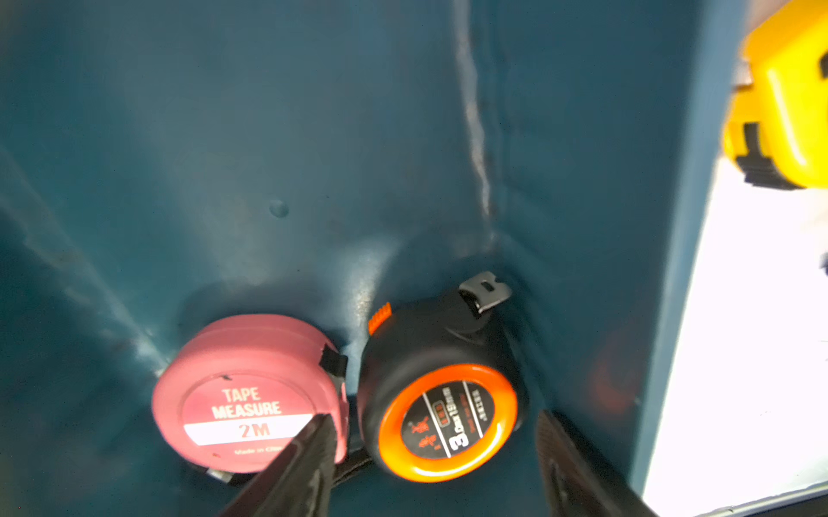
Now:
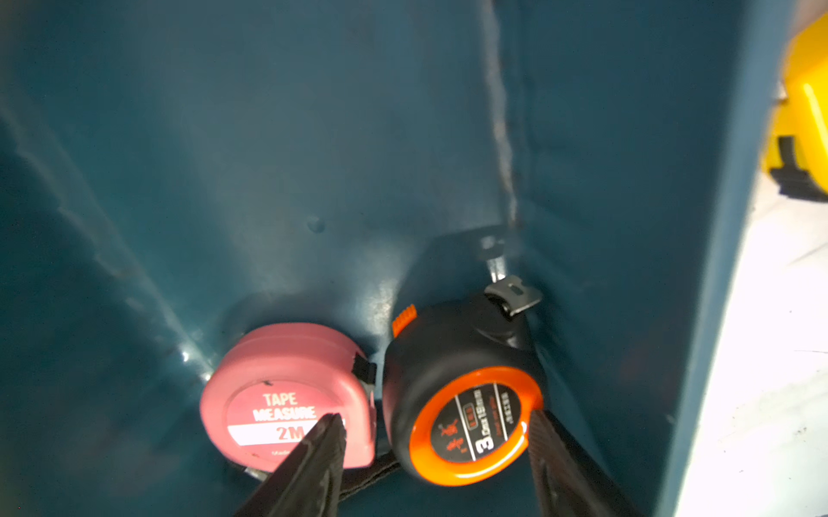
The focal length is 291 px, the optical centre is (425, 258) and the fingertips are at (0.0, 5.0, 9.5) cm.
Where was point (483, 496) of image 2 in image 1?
[458, 492]
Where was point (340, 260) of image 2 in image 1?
[307, 247]
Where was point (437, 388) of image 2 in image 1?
[405, 385]
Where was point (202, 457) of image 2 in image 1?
[156, 459]
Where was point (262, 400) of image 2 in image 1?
[222, 395]
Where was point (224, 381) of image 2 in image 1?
[178, 377]
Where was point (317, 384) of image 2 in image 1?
[282, 378]
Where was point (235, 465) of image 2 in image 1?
[195, 466]
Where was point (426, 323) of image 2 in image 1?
[399, 321]
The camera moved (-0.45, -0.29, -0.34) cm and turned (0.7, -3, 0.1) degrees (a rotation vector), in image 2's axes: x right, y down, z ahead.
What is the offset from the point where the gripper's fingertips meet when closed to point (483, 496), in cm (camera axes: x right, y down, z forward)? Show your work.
Match in image 1: (458, 492)
Lens distortion: small
Corrected for the turn = (458, 492) rotated by (-0.7, 3, -0.1) degrees = (474, 500)
Disparity in x = 474 - 483 = -9 px, too small to triangulate
Estimated depth ≈ 11.9 cm
Right of the camera ≈ 2.4 cm
Down from the camera ≈ 9.1 cm
Offset = (right, down, depth) - fingertips = (2.4, 9.1, 11.9) - (0.0, 5.0, 9.5) = (2.4, 4.1, 2.4) cm
If I closed now, would that point be between the fingertips? no
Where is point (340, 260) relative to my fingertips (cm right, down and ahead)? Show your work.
Match in image 1: (307, 247)
Lens distortion: small
Corrected for the turn = (307, 247) rotated by (-0.7, 3, -0.1) degrees = (324, 251)
Disparity in x = 324 - 340 = -16 px
Pixels from centre = 324 - 425 = -101 px
Depth = (focal length * move right - pixels from centre * move ahead) / disparity = (291 * (-0.45) - (-101) * (-0.34)) / (-16) = (-130.95 - 34.34) / (-16) = -165.29 / (-16) = 10.3 cm
Right of the camera = (x - centre x) * depth / focal length = (340 - 425) * 10.3 / 291 = -3.0 cm
Down from the camera = (y - centre y) * depth / focal length = (260 - 258) * 10.3 / 291 = 0.1 cm
Offset = (right, down, depth) - fingertips = (-3.0, 0.1, 10.3) - (0.0, 5.0, 9.5) = (-3.0, -4.9, 0.8) cm
If I closed now, would that point be between the fingertips? no
